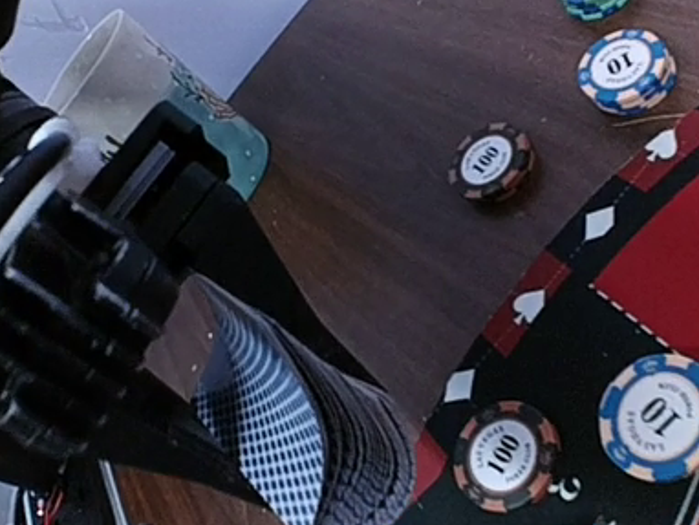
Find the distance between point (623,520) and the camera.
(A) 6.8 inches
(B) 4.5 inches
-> A
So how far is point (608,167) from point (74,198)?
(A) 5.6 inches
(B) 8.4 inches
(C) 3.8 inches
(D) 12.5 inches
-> B
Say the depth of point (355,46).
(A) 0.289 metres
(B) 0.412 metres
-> B
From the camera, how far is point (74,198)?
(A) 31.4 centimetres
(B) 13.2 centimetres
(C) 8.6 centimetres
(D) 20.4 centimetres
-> C
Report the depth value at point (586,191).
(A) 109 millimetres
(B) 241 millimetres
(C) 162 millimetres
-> B
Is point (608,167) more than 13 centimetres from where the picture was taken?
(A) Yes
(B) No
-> A
